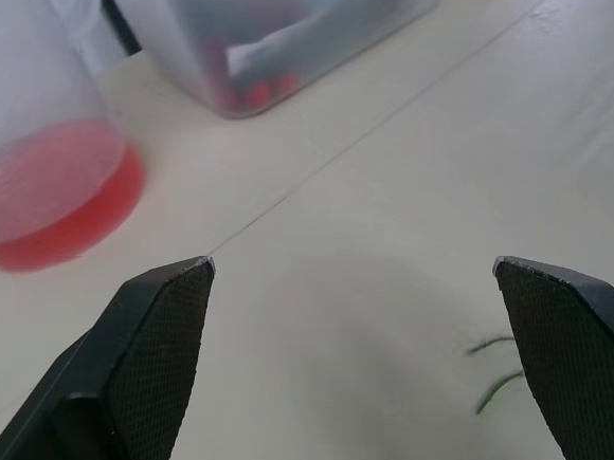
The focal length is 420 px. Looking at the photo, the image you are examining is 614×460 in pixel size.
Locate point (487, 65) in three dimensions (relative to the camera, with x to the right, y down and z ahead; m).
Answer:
(0.180, -0.164, 0.410)

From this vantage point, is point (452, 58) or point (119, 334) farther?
point (452, 58)

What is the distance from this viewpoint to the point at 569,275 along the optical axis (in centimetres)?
7.5

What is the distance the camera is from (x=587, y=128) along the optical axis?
1.067ft

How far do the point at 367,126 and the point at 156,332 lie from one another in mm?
344

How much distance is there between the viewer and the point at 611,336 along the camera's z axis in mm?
61

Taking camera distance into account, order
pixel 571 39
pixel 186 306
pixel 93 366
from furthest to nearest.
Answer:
pixel 571 39, pixel 186 306, pixel 93 366

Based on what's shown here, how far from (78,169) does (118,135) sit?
0.049 metres

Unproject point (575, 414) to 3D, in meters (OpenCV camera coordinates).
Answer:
(0.046, 0.031, 0.068)

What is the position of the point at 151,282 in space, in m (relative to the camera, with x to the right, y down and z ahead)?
(-0.028, 0.009, 0.075)

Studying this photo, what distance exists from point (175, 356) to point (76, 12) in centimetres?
36.4

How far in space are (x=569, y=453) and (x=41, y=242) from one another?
0.376m

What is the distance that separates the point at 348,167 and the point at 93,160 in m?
0.208

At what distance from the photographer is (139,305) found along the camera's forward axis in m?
0.068

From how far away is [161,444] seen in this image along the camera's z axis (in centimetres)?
6.9

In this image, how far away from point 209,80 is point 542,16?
1.197 ft

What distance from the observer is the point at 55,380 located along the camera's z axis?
0.057 metres

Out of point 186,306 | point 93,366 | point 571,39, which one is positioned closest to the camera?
point 93,366

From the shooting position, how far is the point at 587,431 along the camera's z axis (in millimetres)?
65

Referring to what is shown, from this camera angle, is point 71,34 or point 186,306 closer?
point 186,306

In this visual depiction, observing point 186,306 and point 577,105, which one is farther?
point 577,105

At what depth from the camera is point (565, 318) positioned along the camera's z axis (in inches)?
2.81

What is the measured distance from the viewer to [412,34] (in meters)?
0.477
